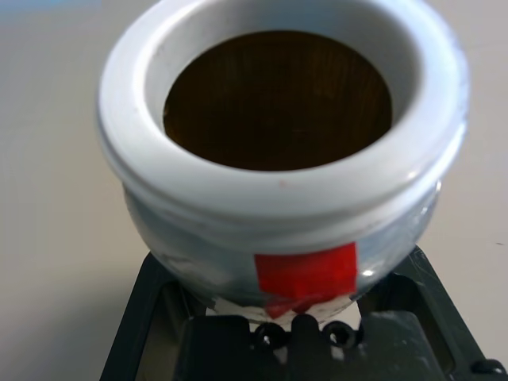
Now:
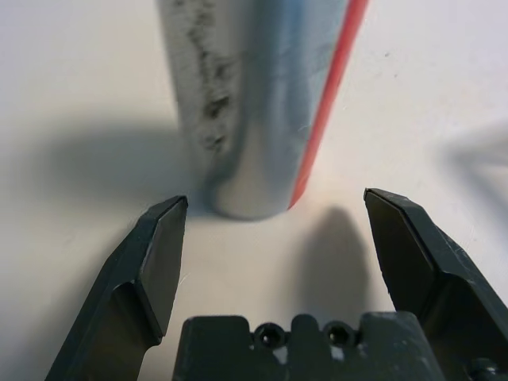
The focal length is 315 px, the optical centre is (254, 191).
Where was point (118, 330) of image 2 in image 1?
on the gripper
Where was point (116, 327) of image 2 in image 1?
on the gripper
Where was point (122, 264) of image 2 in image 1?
on the gripper
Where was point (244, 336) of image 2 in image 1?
on the gripper
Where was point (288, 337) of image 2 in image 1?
on the gripper
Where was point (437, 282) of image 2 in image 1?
on the gripper
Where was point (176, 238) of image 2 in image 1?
out of view
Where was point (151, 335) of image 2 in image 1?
on the gripper
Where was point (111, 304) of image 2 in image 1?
on the gripper
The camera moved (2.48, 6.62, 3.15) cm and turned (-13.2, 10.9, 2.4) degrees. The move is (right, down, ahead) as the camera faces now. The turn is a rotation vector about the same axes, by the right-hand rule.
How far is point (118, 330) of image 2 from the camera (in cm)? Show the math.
In image 1: it moves with the camera, so can't triangulate
Estimated depth ~ 7.4 cm
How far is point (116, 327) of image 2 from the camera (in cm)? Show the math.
In image 1: it moves with the camera, so can't triangulate
Estimated depth ~ 7.3 cm
